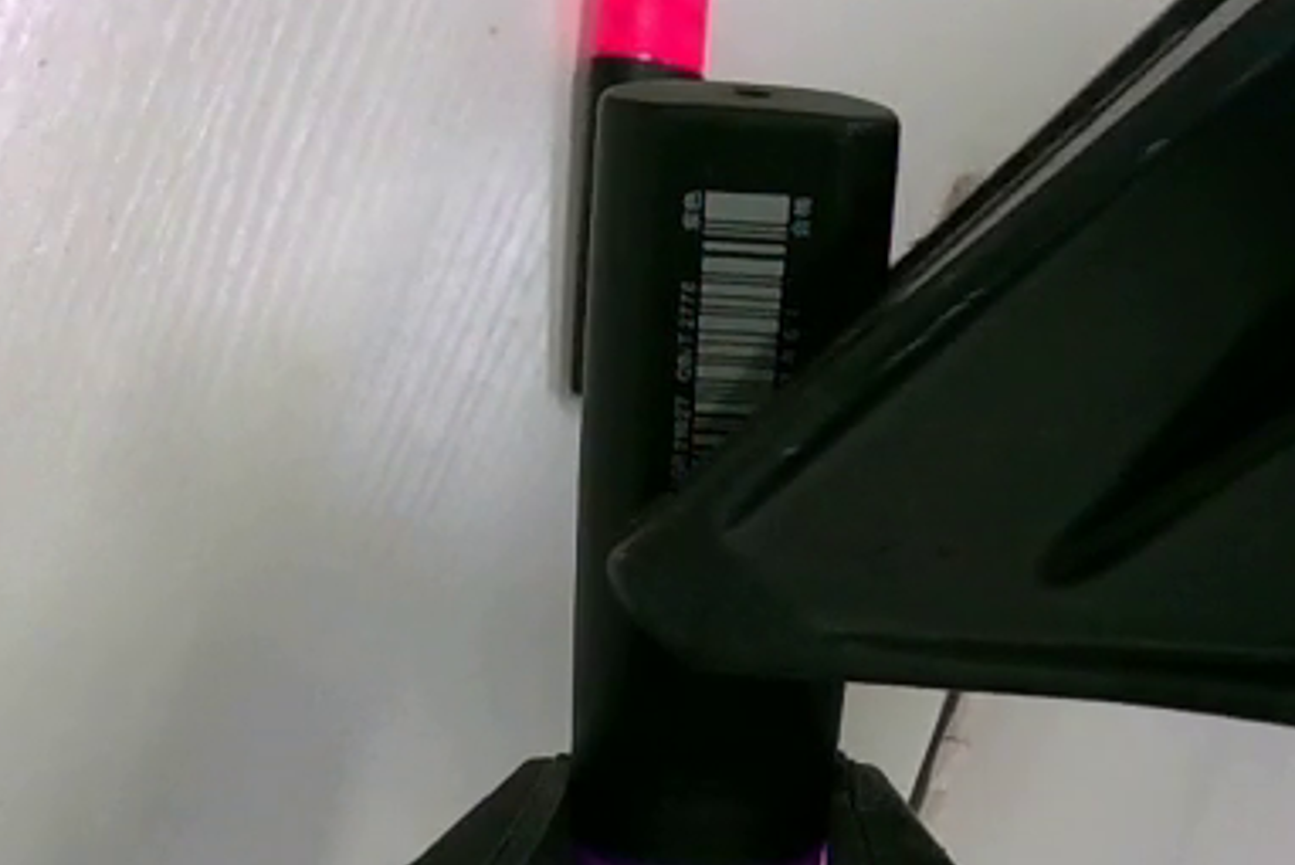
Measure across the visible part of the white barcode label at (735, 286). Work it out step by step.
Physical size ≈ 2.0 cm
Edge pixels: (729, 434), (740, 194)
Size in the image = sqrt((740 - 729)^2 + (434 - 194)^2) = 240 px
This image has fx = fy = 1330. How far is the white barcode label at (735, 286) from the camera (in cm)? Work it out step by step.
Distance = focal length * physical size / size in the image = 1330 * 2.0 / 240 = 11.1 cm
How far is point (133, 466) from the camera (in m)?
0.252
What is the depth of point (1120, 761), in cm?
44.7
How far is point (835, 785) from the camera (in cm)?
13.9
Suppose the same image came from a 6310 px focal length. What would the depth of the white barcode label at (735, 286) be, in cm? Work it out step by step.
Distance = focal length * physical size / size in the image = 6310 * 2.0 / 240 = 52.6 cm
